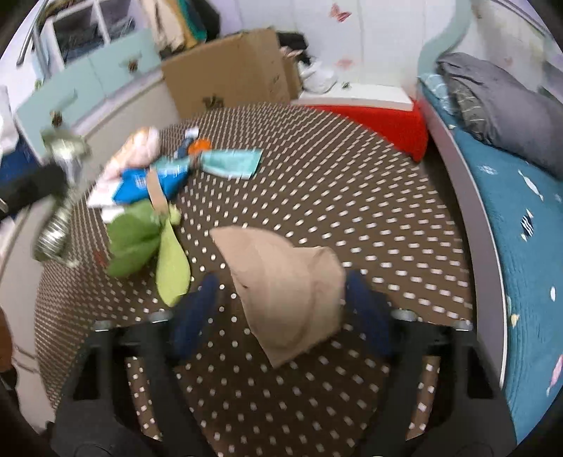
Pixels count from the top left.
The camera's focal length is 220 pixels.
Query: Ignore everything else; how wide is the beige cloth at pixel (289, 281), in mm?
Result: Looks like 63 mm.
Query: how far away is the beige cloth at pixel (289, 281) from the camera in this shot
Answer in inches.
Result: Estimated at 4.5 in.
